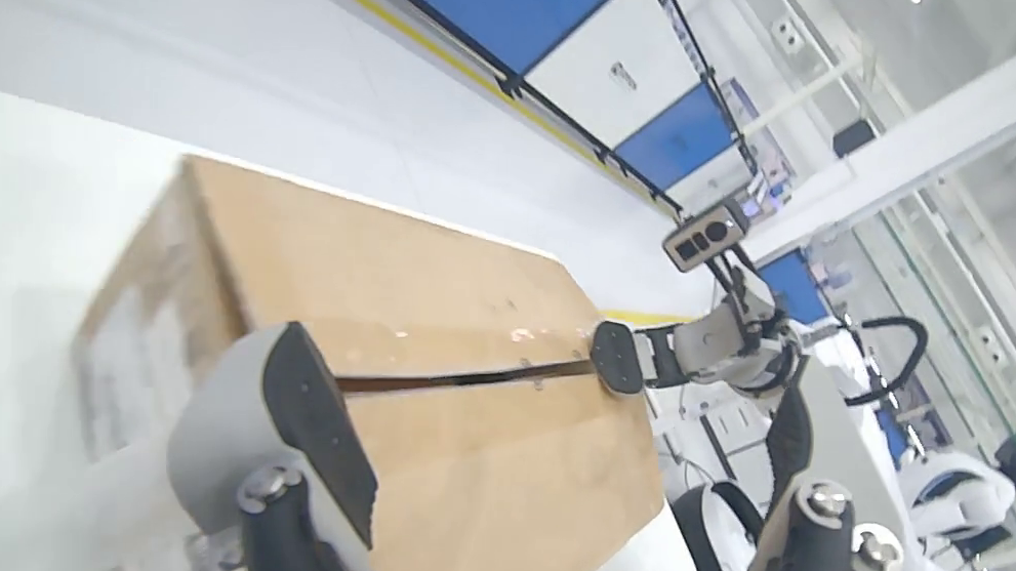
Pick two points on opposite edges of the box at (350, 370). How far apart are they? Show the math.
True span ~ 35.1 cm
Edge pixels: (124, 251), (642, 526)
Apparent span = sqrt((642 - 124)**2 + (526 - 251)**2) = 586 px
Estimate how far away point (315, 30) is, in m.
1.776
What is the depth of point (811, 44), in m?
5.740
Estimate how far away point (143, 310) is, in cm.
21.8
